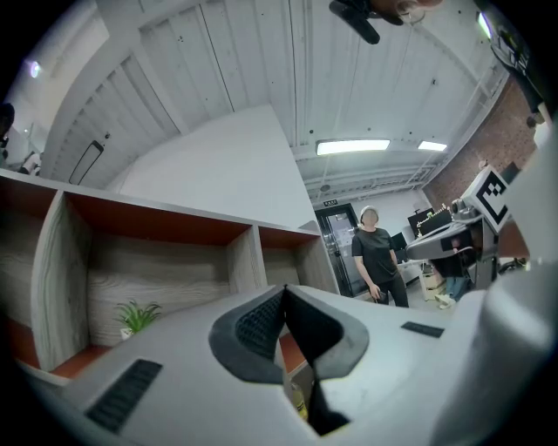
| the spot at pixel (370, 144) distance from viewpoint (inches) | 57 |
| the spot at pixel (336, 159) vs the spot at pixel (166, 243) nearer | spot at pixel (166, 243) |
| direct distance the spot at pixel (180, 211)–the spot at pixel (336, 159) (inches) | 101 |
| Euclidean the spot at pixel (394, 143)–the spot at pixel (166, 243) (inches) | 133 |
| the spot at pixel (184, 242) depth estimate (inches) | 9 |
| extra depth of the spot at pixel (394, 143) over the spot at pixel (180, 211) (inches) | 68 |
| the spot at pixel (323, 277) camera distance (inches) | 15 |
